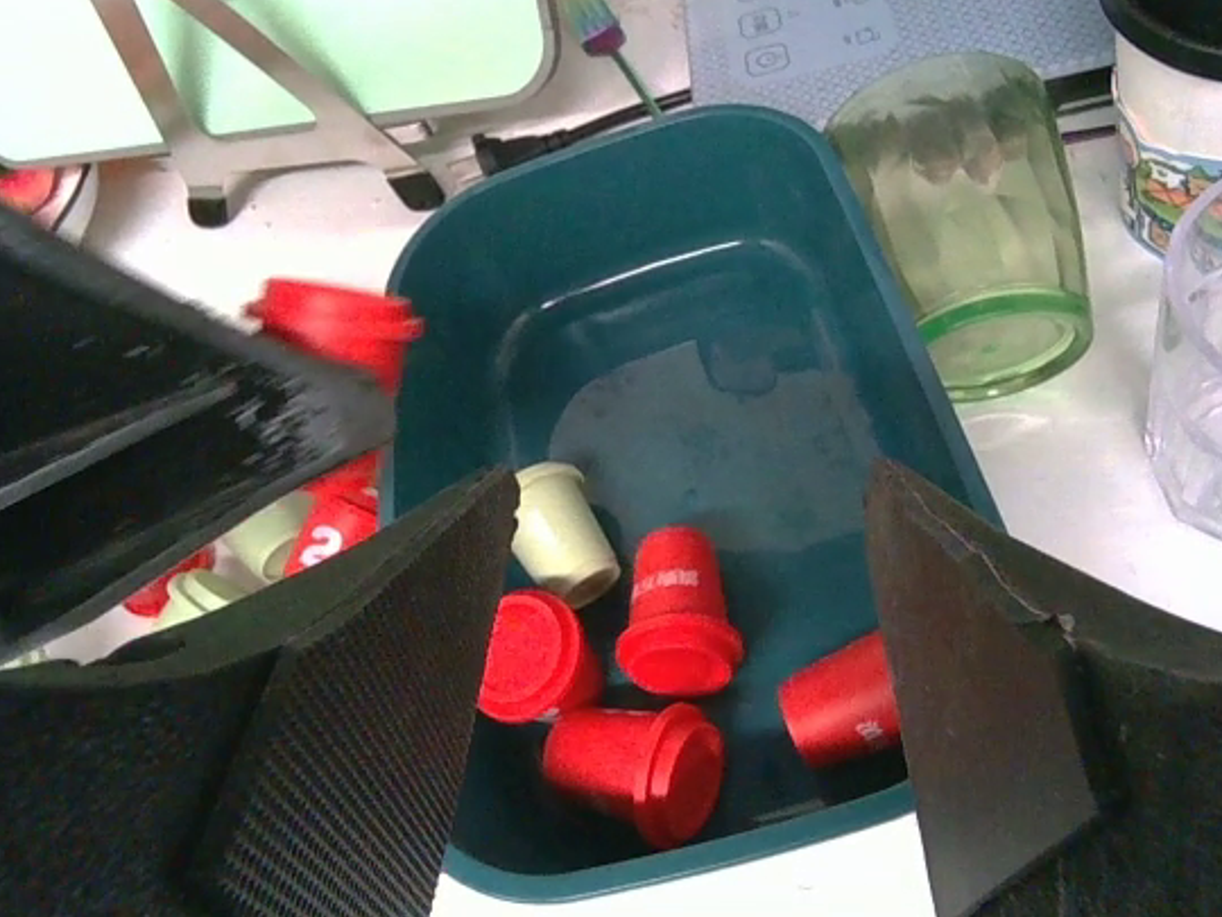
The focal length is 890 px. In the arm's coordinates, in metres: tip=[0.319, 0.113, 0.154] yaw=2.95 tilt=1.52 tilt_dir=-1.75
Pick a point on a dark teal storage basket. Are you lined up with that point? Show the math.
Dark teal storage basket: pixel (661, 304)
Going straight down, the gripper lands at: (793, 708)
Error right in the picture ≈ -0.045 m
Error up in the picture ≈ 0.167 m
Picture right, in the arm's axes = (cos(yaw), sin(yaw)) = (cos(2.95), sin(2.95)) = (-0.982, 0.190)
Picture up, in the arm's axes = (-sin(yaw), cos(yaw)) = (-0.190, -0.982)
Move = error right · picture right + error up · picture up = -0.045 · (-0.982, 0.190) + 0.167 · (-0.190, -0.982) = (0.012, -0.173) m
Target = tip + move = (0.319, 0.113) + (0.012, -0.173) = (0.331, -0.060) m
Length of the move = √(0.012² + (-0.173)²) = 0.173 m
Lined up (within 0.02 m)? 0.173 ≥ 0.02, so no
